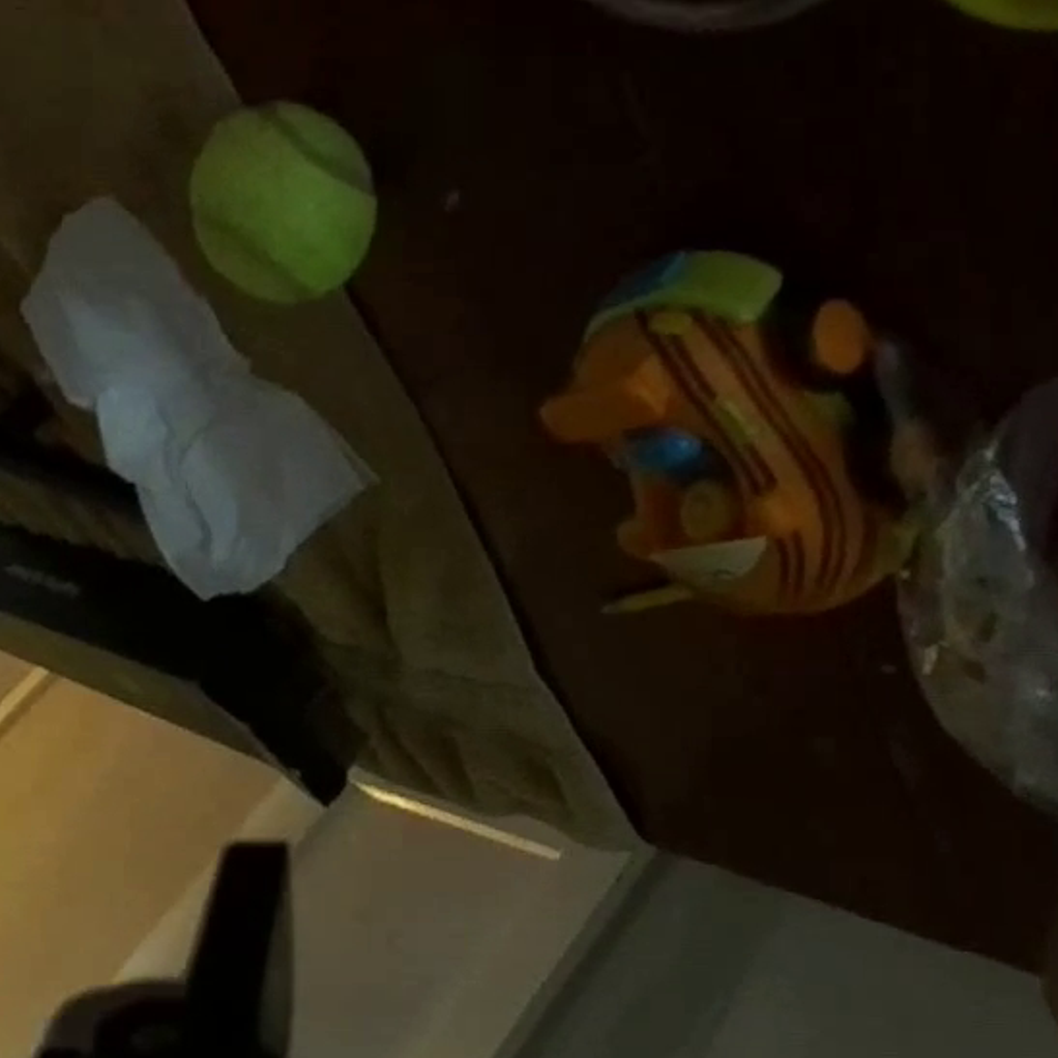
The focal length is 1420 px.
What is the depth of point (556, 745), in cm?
73.2
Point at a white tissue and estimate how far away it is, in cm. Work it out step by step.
Position in the image: (235, 461)
Edge pixels: (41, 274), (297, 546)
Size in pixels = sqrt((297 - 41)**2 + (546 - 274)**2) = 374 px
Real size ~ 15.9 cm
Distance from the camera = focal length * real size / size in pixels = 1420 * 15.9 / 374 = 60.4 cm
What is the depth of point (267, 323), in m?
0.591
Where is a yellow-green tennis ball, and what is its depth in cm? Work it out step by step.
Position in the image: (277, 184)
Edge pixels: (195, 220), (371, 185)
Size in pixels = sqrt((371 - 195)**2 + (220 - 185)**2) = 179 px
Real size ~ 5.9 cm
Distance from the camera = focal length * real size / size in pixels = 1420 * 5.9 / 179 = 46.8 cm
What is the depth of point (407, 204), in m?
0.499
